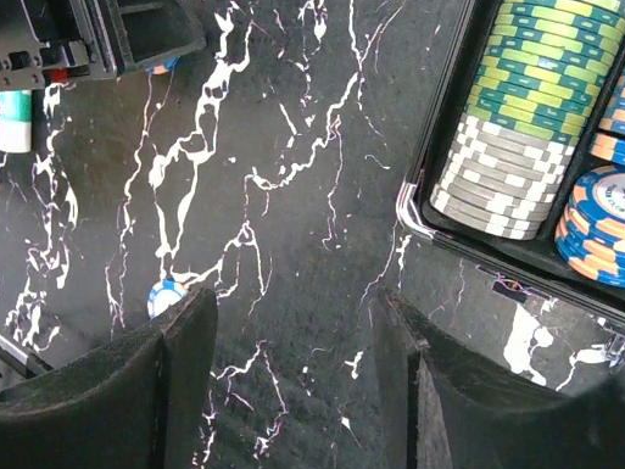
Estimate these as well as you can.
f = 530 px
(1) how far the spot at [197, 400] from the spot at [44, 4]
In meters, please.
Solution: 0.159 meters
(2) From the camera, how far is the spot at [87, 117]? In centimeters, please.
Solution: 33.9 centimeters
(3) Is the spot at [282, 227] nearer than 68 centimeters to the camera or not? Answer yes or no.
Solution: yes
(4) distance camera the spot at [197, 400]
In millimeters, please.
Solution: 125 millimeters
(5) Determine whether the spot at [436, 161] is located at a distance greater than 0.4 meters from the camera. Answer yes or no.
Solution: no
